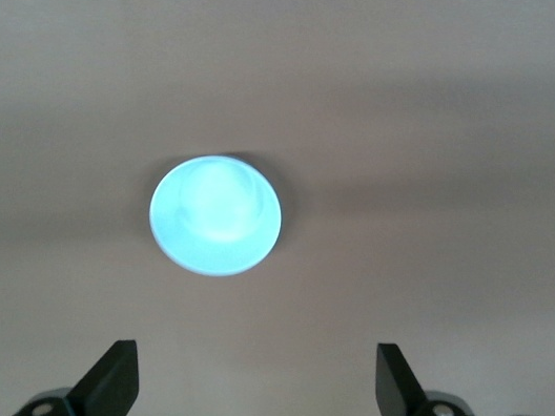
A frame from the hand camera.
- Need depth of the blue bowl at [216, 215] from the camera. (in cm) No need to be exact. Spell it out.
- forty-two centimetres
- Which one is more distant from the lens: the point at [21, 380] or the point at [341, 178]?
- the point at [21, 380]
- Please compare the point at [296, 174] and the point at [79, 333] and say which is nearer to the camera.
- the point at [296, 174]
